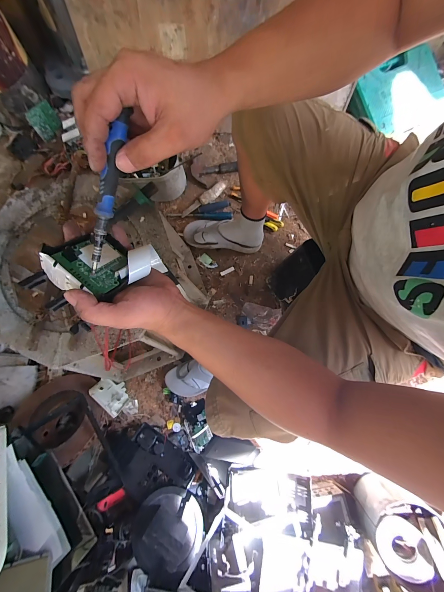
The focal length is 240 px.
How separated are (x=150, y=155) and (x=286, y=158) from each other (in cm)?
30.6

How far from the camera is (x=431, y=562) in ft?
1.636

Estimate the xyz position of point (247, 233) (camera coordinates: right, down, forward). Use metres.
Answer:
(0.083, -0.203, 0.795)

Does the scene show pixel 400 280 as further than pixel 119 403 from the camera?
No

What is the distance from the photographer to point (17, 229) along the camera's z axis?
0.516 m

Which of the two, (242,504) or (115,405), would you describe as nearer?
(242,504)

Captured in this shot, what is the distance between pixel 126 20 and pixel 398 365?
116.6 centimetres

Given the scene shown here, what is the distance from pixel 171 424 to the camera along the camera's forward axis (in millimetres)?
765

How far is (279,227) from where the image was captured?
900mm

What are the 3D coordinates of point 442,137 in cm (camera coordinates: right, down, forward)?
(20.2, -14.5, 22.3)

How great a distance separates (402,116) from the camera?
955 mm

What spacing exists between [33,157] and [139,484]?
122.2 cm

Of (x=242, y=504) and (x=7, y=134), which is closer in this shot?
(x=242, y=504)

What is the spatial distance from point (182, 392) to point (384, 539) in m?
0.593

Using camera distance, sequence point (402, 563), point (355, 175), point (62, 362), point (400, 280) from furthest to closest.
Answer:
1. point (402, 563)
2. point (62, 362)
3. point (355, 175)
4. point (400, 280)

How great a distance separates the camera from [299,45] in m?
0.222

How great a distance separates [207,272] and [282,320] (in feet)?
1.728

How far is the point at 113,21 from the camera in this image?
74.2 cm

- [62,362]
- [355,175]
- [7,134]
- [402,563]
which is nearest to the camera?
[355,175]

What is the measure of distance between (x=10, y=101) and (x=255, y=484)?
1509mm

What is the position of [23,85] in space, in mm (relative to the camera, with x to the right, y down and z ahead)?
(-704, -746, 862)

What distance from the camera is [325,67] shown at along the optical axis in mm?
242

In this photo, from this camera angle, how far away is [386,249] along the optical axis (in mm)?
276
